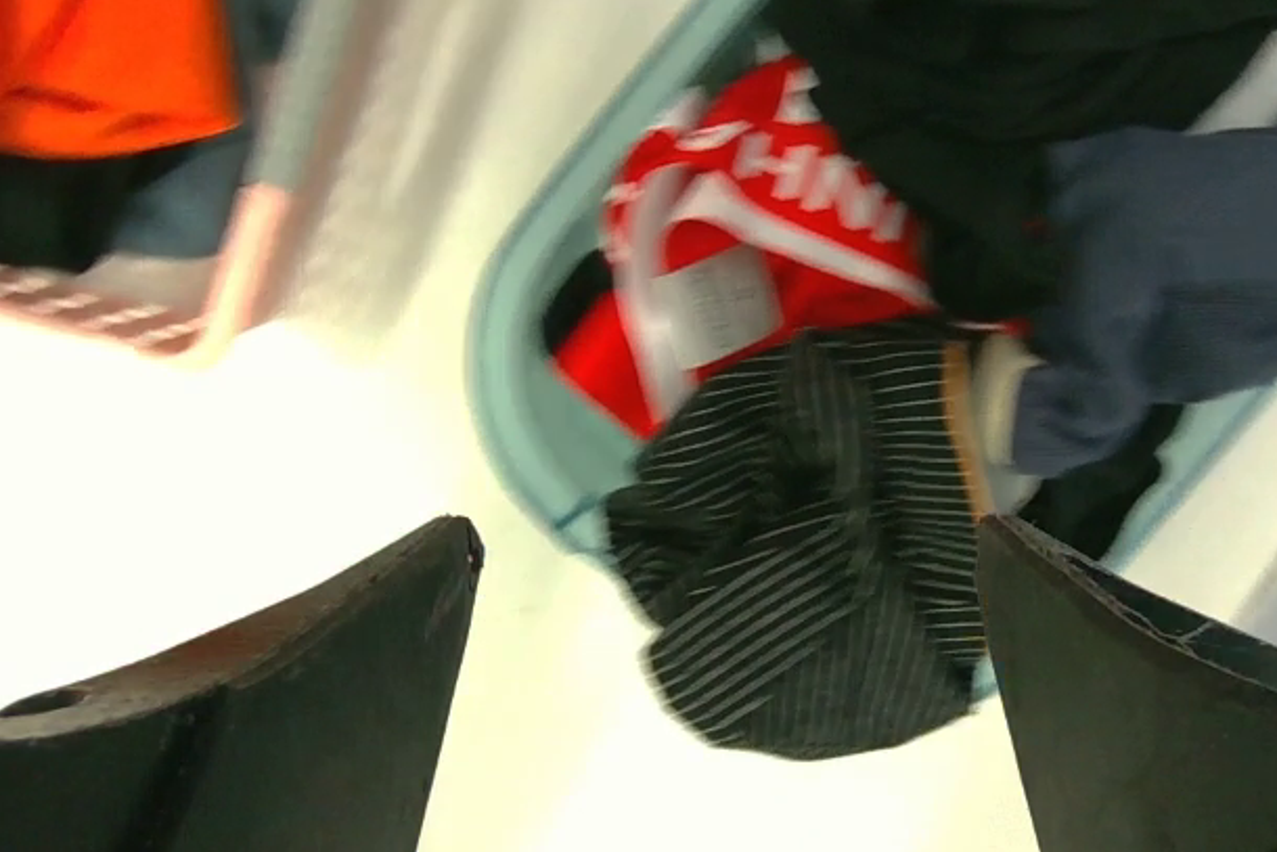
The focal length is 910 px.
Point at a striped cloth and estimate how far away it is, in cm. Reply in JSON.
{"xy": [800, 505], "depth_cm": 29.8}
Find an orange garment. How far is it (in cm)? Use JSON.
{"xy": [36, 30], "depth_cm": 26.7}
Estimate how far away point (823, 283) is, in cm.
30.0
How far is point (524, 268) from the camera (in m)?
0.296
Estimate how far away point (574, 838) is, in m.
0.425
